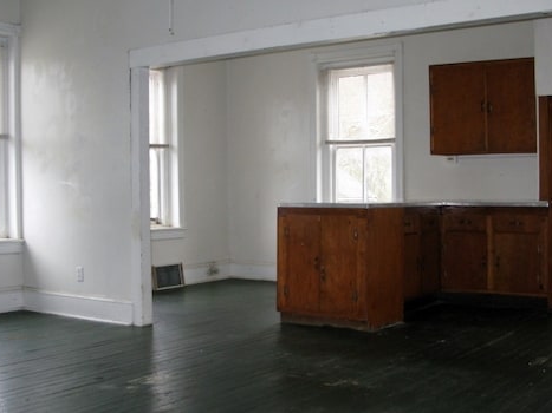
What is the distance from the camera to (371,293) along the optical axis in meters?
5.46

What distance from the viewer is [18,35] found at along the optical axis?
271 inches

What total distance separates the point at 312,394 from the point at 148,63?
10.9ft

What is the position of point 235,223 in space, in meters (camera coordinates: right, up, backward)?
(-0.53, -0.22, -9.23)

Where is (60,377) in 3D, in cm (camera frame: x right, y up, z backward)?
(-129, -103, -426)

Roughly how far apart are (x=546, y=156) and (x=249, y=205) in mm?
3900

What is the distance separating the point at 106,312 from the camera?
20.2ft

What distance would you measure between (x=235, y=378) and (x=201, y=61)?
2.69 metres

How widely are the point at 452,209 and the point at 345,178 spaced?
1.73 m

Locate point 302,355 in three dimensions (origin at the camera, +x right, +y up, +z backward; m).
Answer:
(0.17, -1.00, -4.69)

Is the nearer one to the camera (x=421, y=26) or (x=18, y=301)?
(x=421, y=26)

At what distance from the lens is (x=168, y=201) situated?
337 inches

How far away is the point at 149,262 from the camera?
6.03m

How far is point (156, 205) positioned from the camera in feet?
28.0

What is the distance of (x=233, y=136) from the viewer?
9.24 meters

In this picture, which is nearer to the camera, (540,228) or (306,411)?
(306,411)

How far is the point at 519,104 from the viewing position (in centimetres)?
685

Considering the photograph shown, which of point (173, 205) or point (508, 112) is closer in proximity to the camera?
point (508, 112)

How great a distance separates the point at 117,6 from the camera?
6.15 m

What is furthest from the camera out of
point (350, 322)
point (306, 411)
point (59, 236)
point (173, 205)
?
point (173, 205)

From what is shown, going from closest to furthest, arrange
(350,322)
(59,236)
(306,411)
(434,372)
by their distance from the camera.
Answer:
(306,411) → (434,372) → (350,322) → (59,236)

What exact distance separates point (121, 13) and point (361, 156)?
11.1ft

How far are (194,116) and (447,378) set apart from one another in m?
5.47
